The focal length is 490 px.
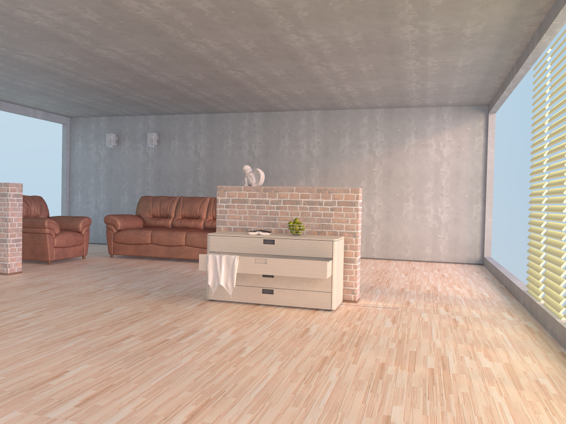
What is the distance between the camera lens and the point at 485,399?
232 centimetres

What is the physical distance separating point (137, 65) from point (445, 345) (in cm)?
455

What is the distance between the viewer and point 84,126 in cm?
958

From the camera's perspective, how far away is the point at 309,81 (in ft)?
20.8

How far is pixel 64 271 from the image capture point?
5.99 meters

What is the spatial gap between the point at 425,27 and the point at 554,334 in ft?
8.86

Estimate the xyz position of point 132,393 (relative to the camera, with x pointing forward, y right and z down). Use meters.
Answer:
(2.30, -0.70, 0.85)

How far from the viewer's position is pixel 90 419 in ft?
6.63

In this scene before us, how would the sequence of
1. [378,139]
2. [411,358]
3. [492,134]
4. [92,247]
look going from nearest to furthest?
1. [411,358]
2. [492,134]
3. [378,139]
4. [92,247]

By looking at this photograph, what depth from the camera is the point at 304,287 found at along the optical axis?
4.17 metres

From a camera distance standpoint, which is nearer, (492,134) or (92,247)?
(492,134)

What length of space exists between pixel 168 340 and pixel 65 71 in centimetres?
436

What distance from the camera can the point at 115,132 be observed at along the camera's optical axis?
9.39 metres

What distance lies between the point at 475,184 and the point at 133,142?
6.12 m

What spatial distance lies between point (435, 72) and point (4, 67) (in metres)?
5.20

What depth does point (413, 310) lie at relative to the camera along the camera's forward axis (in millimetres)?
4235

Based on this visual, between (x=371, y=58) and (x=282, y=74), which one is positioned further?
(x=282, y=74)

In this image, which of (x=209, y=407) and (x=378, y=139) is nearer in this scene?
(x=209, y=407)

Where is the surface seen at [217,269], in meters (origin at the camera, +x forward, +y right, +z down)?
(4.13, -0.55, 0.49)

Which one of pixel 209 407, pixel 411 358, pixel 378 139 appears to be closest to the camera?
pixel 209 407

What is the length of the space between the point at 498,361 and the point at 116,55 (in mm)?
4721

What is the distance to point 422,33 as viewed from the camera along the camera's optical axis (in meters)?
4.46

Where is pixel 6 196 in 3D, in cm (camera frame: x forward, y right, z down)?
(559, -316, -17)
